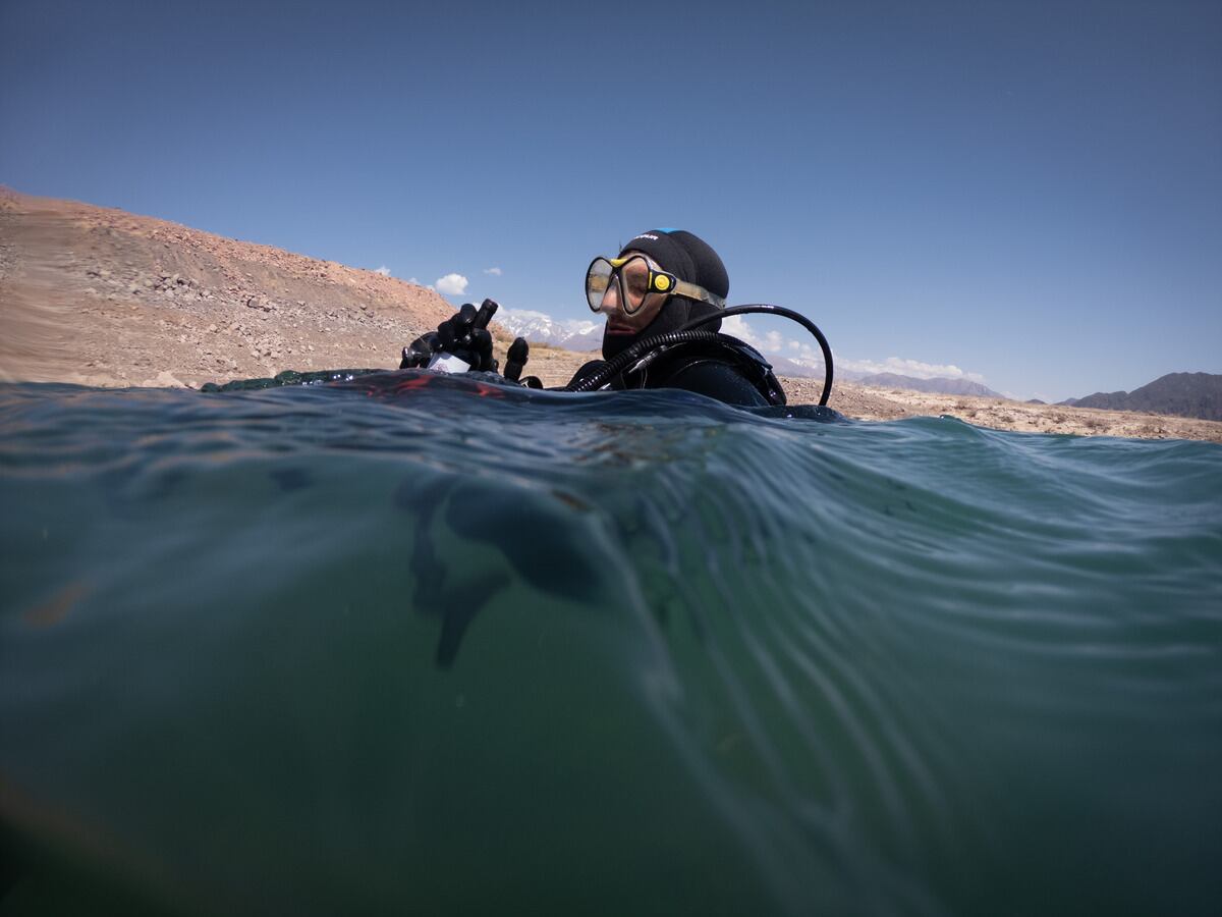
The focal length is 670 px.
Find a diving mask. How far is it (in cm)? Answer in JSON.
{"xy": [637, 283], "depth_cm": 127.5}
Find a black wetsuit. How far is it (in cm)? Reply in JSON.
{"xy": [702, 373], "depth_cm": 111.1}
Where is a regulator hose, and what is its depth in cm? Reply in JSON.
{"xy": [707, 336], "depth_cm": 106.9}
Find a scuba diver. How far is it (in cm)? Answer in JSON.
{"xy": [634, 331], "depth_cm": 133.4}
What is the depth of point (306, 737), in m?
0.413
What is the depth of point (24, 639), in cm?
44.8
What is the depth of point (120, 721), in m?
0.413
